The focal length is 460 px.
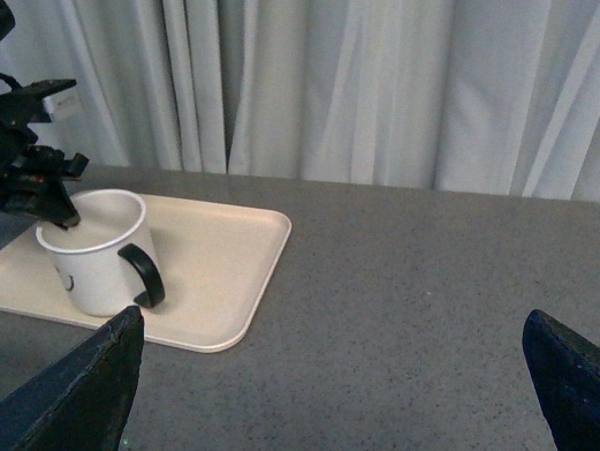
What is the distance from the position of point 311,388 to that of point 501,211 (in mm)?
379

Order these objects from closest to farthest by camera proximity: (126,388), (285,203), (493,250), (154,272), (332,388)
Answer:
(126,388) < (332,388) < (154,272) < (493,250) < (285,203)

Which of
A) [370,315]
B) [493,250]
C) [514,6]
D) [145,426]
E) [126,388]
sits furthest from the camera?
[493,250]

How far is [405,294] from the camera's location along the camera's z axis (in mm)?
469

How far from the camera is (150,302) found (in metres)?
0.43

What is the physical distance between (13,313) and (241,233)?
0.830ft

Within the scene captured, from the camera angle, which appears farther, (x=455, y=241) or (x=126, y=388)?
(x=455, y=241)

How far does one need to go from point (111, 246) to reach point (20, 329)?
0.456 feet

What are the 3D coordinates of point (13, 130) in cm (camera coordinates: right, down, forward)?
(-23.2, -7.6, 36.4)

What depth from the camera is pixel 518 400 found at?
0.36 meters

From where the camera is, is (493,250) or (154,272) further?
(493,250)

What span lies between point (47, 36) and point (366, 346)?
611 mm

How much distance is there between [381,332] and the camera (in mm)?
425

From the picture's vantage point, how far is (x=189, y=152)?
0.69m

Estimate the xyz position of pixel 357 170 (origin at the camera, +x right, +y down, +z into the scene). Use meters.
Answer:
(0.082, -0.079, 0.653)

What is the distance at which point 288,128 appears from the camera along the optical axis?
2.136 feet

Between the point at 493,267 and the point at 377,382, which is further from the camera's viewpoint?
the point at 493,267

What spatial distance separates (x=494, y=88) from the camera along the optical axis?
0.54 metres

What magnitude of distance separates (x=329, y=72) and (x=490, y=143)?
8.80 inches

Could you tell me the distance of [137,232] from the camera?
0.41 m

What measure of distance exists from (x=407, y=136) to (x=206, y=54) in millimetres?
291

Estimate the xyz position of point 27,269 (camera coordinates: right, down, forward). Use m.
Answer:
(-0.301, 0.048, 0.501)

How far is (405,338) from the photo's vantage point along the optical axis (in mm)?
418
